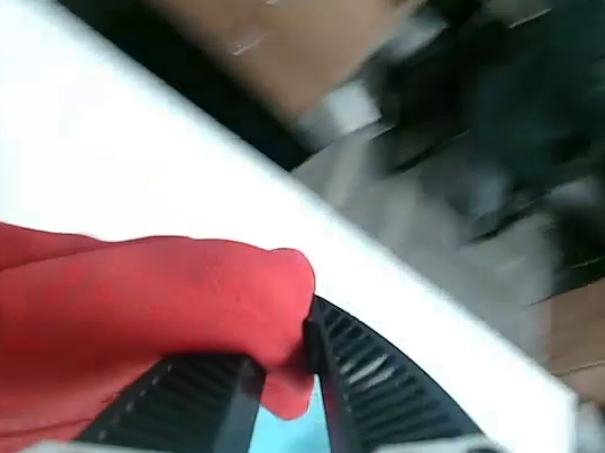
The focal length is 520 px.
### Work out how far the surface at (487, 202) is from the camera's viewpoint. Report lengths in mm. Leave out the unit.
2173

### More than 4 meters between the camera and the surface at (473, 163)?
no

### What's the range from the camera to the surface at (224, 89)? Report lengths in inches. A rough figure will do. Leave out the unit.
58

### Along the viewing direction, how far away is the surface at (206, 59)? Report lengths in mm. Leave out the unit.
1477

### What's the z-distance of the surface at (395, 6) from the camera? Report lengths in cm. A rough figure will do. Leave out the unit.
127

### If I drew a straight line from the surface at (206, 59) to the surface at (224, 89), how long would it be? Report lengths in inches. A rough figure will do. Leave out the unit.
4

